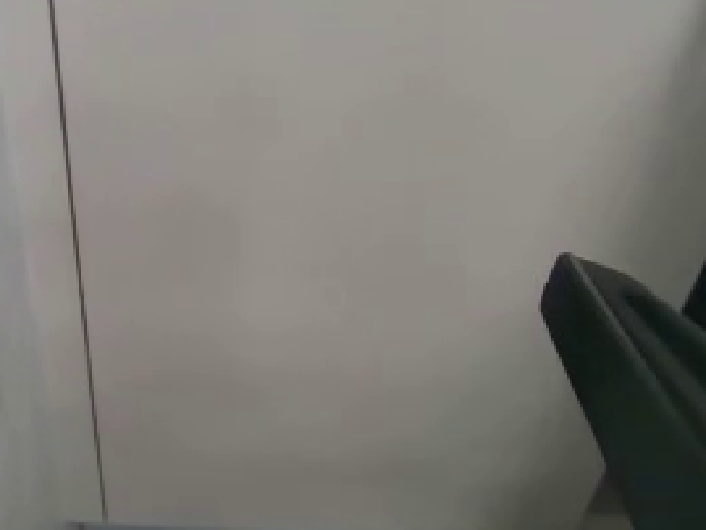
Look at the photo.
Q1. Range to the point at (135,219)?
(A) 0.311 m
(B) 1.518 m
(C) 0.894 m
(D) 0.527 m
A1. (D) 0.527 m

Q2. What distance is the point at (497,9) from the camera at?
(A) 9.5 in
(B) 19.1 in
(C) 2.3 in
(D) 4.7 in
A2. (B) 19.1 in

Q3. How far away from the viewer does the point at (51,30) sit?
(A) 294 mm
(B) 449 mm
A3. (B) 449 mm

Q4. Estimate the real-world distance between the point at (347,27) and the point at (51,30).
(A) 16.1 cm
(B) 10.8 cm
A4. (A) 16.1 cm

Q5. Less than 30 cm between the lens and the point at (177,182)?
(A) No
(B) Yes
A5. (A) No

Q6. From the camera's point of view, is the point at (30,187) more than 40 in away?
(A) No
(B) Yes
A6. (A) No

